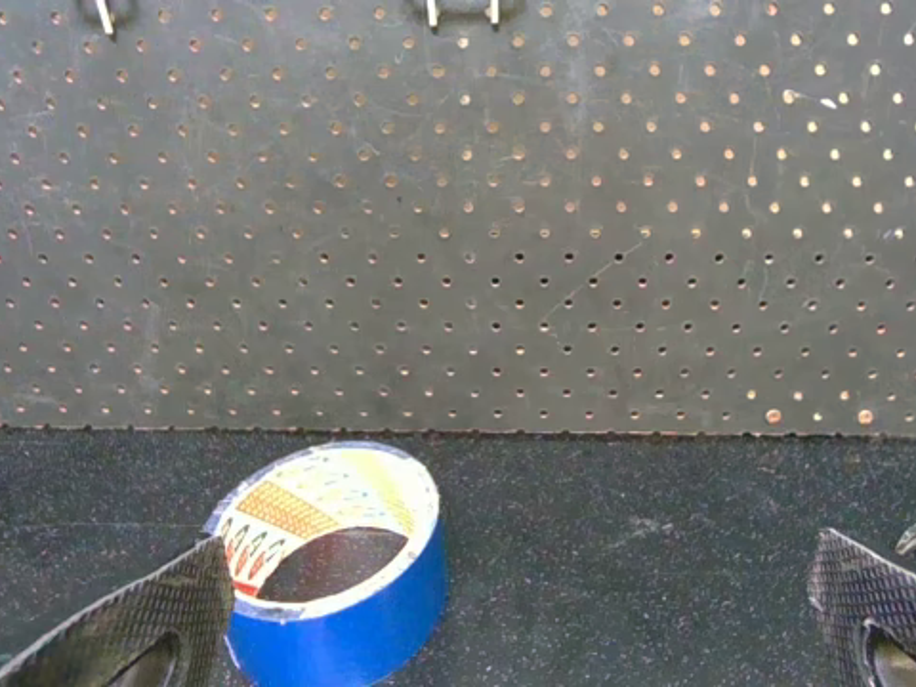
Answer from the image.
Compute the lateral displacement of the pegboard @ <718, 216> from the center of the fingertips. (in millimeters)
Right 94 mm.
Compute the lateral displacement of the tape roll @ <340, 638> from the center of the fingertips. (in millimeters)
Left 64 mm.
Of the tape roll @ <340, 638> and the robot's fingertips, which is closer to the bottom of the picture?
The tape roll @ <340, 638>.
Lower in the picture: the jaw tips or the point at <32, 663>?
The point at <32, 663>.
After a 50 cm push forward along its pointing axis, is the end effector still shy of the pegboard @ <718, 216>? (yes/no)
No.
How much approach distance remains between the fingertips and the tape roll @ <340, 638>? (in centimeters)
About 6.8 cm.
